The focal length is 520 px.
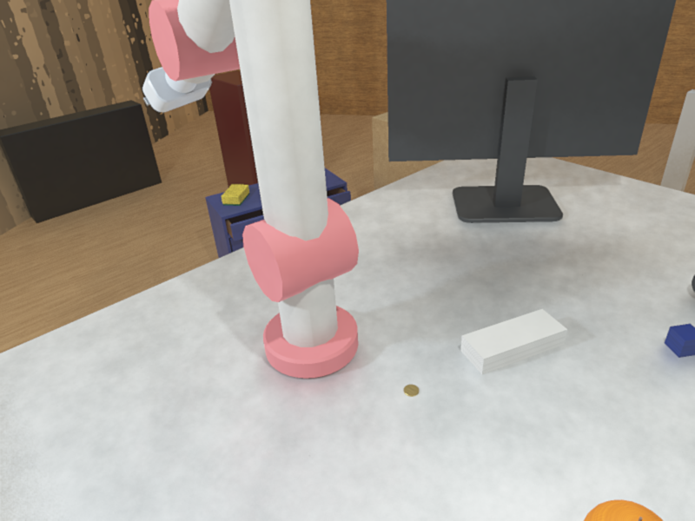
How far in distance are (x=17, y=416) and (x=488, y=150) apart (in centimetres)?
95.7

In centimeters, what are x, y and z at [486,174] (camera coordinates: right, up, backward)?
(35.4, 22.0, -131.9)

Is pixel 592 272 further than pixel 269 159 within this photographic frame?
Yes

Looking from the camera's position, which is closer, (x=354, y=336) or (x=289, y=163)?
(x=289, y=163)

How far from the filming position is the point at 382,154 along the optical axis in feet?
6.877

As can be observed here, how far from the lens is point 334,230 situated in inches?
26.64

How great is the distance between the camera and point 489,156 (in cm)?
110.8

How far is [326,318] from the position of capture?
73.5 centimetres

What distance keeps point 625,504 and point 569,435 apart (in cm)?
15.4

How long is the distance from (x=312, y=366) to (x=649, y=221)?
786 mm

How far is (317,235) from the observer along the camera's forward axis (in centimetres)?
66.2

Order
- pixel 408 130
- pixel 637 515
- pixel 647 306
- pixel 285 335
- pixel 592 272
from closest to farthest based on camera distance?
pixel 637 515 < pixel 285 335 < pixel 647 306 < pixel 592 272 < pixel 408 130

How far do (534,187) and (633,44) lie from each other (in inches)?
13.79

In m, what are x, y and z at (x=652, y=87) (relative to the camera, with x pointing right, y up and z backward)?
(0.594, 0.337, -1.011)

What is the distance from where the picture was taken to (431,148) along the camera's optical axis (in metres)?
1.107

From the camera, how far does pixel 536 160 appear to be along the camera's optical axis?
1378 mm

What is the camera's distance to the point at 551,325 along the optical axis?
30.23 inches
